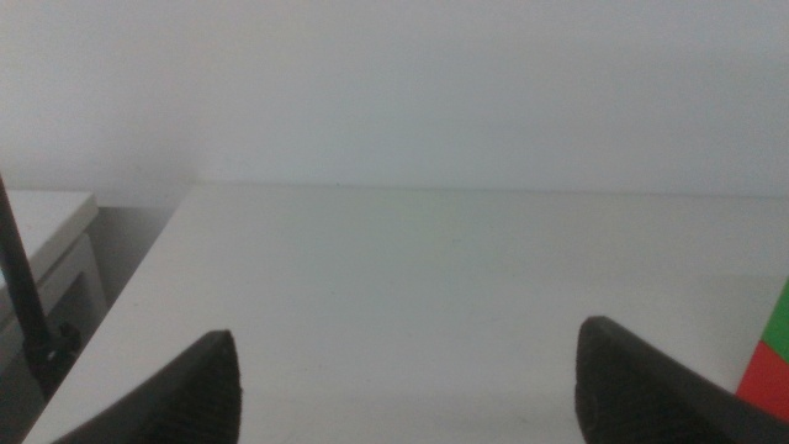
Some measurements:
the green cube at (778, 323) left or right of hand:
right
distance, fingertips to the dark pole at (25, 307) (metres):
0.40
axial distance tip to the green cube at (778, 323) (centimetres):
19
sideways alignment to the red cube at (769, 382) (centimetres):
right 23
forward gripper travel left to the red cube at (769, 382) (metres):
0.19
